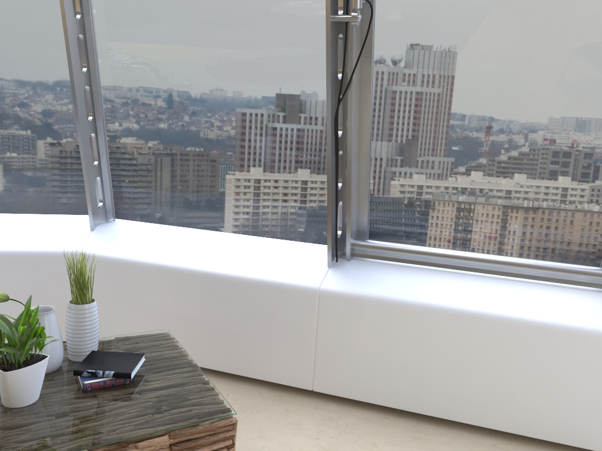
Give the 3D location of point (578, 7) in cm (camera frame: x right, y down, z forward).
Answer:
(122, -96, 230)

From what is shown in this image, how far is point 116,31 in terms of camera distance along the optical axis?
306cm

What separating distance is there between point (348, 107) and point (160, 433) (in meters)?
1.68

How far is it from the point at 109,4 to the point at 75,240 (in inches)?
56.3

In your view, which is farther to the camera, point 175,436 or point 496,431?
point 496,431

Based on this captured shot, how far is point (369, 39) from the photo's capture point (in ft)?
8.51

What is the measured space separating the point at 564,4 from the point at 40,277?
3.15m

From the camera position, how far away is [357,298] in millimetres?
2666

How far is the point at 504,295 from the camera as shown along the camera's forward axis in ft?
8.55

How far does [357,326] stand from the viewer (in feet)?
8.82

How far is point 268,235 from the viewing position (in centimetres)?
333

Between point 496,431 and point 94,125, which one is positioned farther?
point 94,125

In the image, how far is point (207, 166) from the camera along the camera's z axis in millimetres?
3255

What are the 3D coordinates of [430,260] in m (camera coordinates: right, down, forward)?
(0.71, 0.19, 2.86)

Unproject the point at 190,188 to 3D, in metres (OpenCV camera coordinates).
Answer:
(-0.72, -0.24, 3.37)

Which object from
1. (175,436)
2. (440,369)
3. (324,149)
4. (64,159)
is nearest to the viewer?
(175,436)

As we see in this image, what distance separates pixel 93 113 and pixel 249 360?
6.01ft

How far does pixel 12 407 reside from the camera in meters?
1.81

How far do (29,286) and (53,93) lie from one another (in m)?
1.20

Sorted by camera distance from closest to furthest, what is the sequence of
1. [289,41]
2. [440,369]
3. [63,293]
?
[440,369] → [289,41] → [63,293]

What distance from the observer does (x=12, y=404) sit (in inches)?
71.1

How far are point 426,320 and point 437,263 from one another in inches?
15.8

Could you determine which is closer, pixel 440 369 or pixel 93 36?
pixel 440 369
